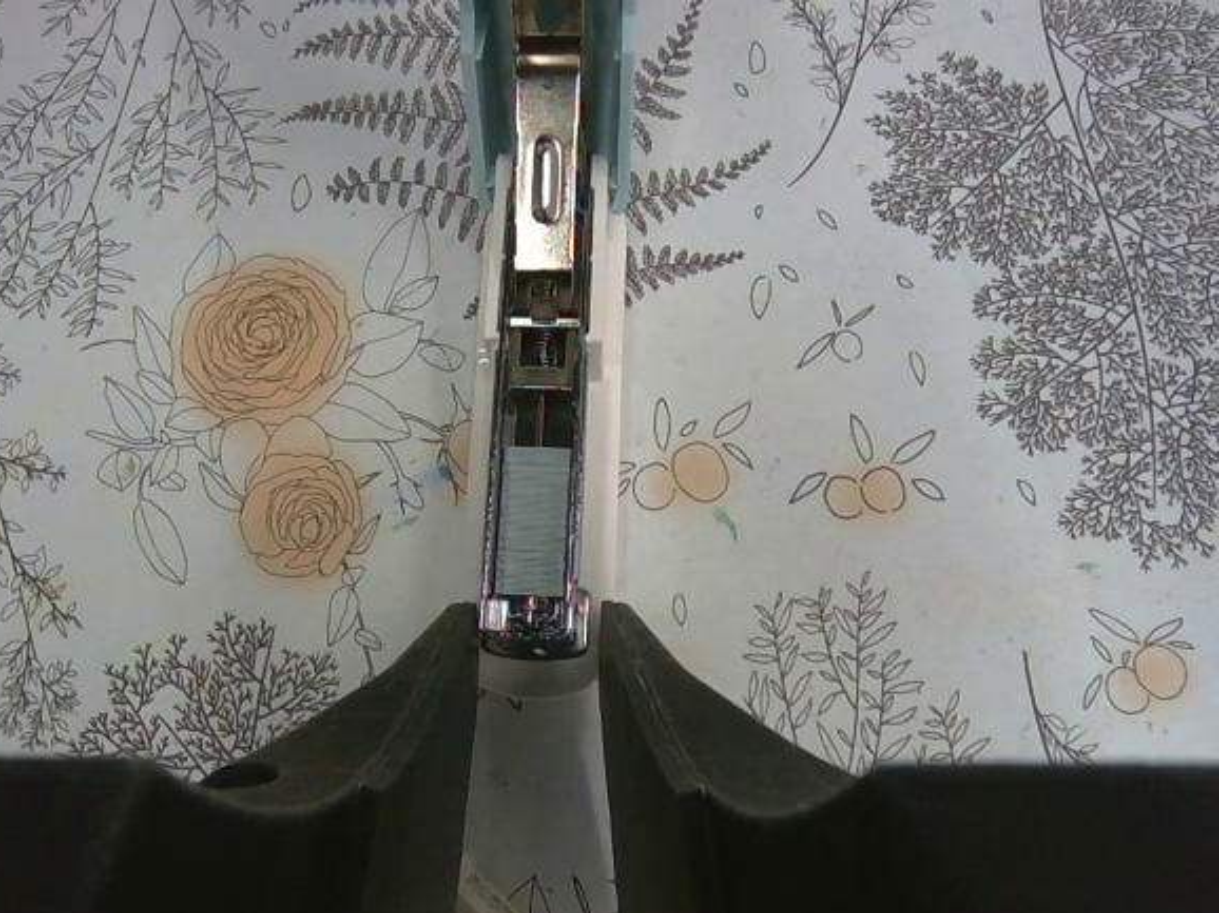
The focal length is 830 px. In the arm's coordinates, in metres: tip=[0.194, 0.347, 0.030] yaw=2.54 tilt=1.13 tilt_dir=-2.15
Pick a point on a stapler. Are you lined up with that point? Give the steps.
Stapler: pixel (547, 62)
Going straight down, the gripper lands at: (537, 621)
Gap right in the image ≈ 0.004 m
Gap up in the image ≈ 0.090 m
Image right, in the arm's axes = (cos(yaw), sin(yaw)) = (cos(2.54), sin(2.54)) = (-0.824, 0.566)
Image up, in the arm's axes = (-sin(yaw), cos(yaw)) = (-0.566, -0.824)
Move = gap right · image right + gap up · image up = 0.004 · (-0.824, 0.566) + 0.090 · (-0.566, -0.824) = (-0.054, -0.072) m
New position = tip + move = (0.194, 0.347) + (-0.054, -0.072) = (0.140, 0.275) m
Length of the move = √((-0.054)² + (-0.072)²) = 0.090 m
Lined up (within 0.02 m)? 0.090 ≥ 0.02, so no
